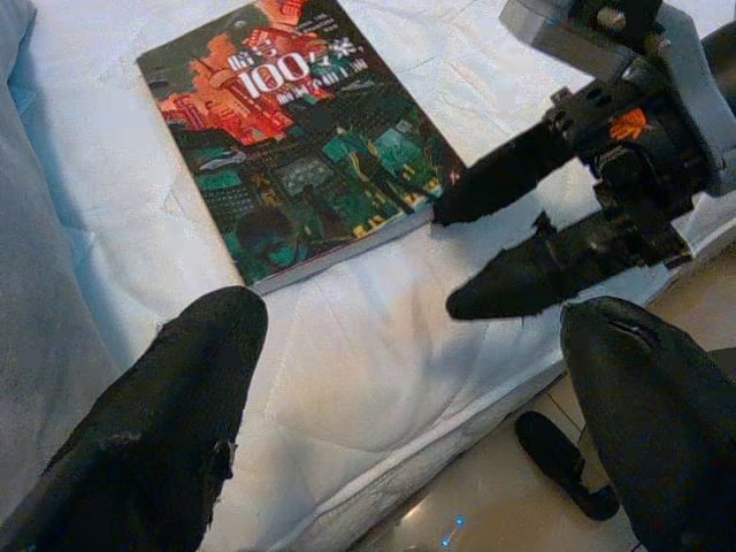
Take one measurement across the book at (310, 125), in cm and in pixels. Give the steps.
True span ~ 14.1 cm
Edge pixels: (196, 181), (399, 82)
Apparent span = sqrt((399 - 196)**2 + (181 - 82)**2) = 226 px
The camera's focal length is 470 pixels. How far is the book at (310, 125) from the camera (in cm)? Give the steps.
Depth = focal length * true span / apparent span = 470 * 14.1 / 226 = 29.3 cm
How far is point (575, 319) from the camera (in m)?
0.096
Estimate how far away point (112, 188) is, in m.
0.283
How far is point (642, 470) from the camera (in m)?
0.072
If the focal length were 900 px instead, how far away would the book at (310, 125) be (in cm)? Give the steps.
Depth = focal length * true span / apparent span = 900 * 14.1 / 226 = 56.2 cm
